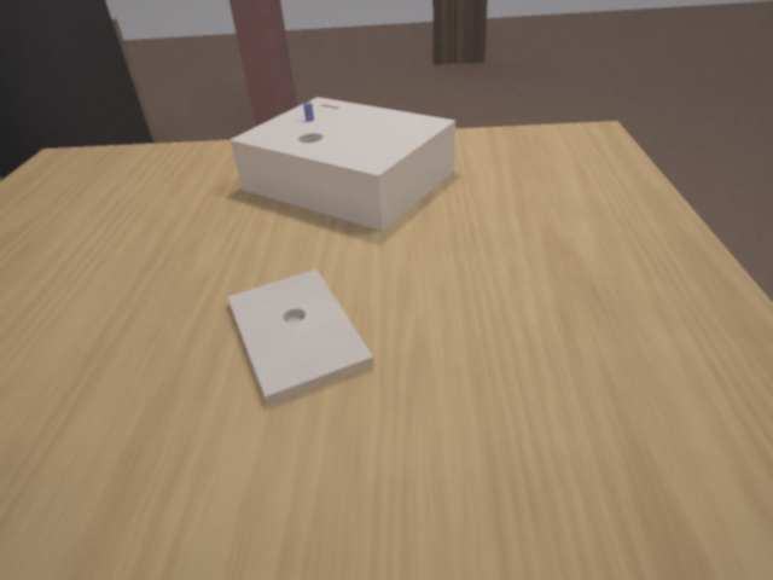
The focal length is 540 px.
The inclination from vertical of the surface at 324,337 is 90°.
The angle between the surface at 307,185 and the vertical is 0°.
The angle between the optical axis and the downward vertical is 52°.
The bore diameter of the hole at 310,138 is 0.028m.
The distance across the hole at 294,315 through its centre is 0.018m.
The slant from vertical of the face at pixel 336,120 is 90°.
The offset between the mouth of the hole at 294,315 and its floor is 0.007m.
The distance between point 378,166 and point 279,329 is 0.194m.
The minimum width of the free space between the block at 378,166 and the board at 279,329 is 0.092m.
